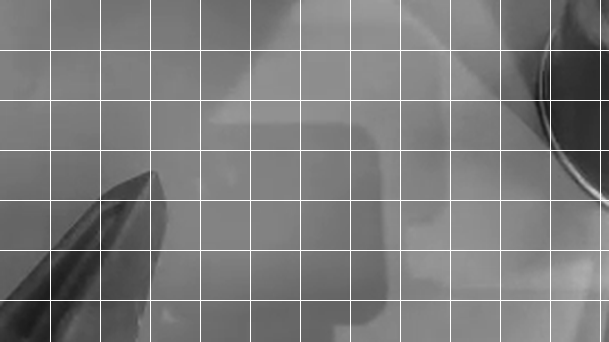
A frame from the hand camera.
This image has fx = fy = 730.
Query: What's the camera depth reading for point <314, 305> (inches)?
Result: 6.2 inches
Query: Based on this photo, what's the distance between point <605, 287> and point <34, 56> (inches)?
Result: 5.9 inches
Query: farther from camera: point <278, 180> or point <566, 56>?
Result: point <278, 180>
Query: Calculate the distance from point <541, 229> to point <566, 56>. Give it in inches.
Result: 1.5 inches
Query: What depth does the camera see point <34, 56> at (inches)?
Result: 7.7 inches
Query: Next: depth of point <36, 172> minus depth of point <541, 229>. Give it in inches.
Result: 1.1 inches
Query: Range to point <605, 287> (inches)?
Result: 5.8 inches
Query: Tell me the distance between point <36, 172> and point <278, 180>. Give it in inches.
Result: 2.3 inches
